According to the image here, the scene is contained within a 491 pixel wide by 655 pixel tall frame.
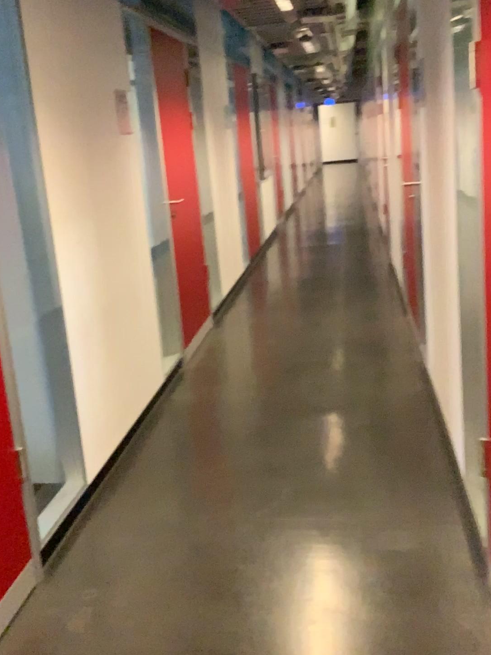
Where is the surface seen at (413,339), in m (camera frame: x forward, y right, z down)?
(4.79, 1.10, 0.08)

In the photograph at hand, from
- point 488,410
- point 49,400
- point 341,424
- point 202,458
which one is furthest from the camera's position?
point 341,424

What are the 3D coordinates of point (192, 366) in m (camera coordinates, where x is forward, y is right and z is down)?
(4.69, -0.34, 0.25)

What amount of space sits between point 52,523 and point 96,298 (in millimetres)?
953

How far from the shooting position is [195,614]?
230cm

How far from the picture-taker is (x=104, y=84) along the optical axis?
3.37 meters

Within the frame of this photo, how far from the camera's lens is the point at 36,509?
2.82 metres

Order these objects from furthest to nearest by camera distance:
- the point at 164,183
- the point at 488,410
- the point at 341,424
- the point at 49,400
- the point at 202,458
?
the point at 164,183 > the point at 341,424 > the point at 202,458 > the point at 49,400 > the point at 488,410

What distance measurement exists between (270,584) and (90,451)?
1.07 metres

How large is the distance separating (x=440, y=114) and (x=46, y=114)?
153 cm

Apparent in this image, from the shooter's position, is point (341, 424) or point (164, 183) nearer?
point (341, 424)

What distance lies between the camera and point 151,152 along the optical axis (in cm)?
415

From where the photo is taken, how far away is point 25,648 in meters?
2.21

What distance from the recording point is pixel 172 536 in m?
2.74

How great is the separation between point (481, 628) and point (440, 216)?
1.58 metres

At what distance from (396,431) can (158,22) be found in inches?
109

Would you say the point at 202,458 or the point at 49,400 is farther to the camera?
the point at 202,458

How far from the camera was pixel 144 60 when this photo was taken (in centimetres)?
399

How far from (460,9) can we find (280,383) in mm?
2531

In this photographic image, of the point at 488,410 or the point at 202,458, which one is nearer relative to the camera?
the point at 488,410

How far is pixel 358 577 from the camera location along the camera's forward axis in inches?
94.8

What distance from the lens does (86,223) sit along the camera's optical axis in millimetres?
3101

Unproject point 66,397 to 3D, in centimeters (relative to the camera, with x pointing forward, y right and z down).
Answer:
(293, -71, 28)
